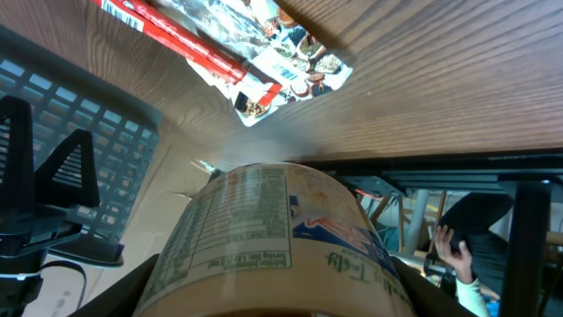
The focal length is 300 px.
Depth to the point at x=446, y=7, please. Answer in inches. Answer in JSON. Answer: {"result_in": 6.6}
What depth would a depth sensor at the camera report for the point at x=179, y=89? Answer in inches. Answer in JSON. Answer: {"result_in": 17.3}
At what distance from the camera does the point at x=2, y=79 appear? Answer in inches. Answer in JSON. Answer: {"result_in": 17.8}
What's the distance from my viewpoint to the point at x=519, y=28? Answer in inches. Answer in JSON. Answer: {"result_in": 6.4}
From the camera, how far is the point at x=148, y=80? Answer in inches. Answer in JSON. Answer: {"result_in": 17.7}
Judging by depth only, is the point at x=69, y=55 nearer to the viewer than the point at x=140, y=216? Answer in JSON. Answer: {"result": true}
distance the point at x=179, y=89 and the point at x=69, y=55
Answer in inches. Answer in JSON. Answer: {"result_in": 8.0}
